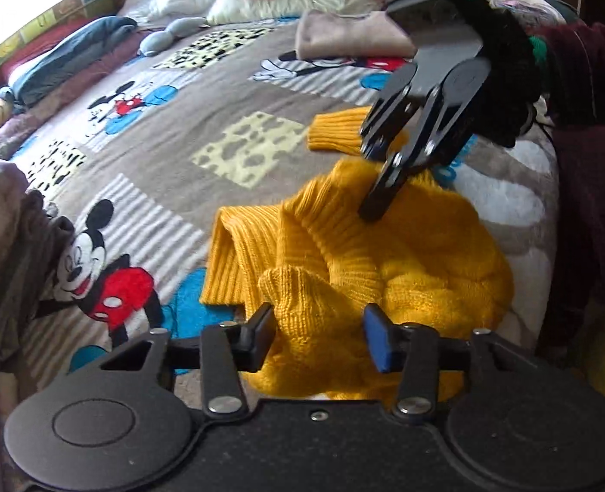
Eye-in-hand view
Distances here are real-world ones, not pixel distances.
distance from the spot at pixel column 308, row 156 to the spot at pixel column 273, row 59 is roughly 36.3 centimetres
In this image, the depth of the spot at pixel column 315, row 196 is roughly 21.6 centimetres.
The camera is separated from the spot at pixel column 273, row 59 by 61.1 centimetres.
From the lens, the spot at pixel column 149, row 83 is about 68.7 centimetres away.
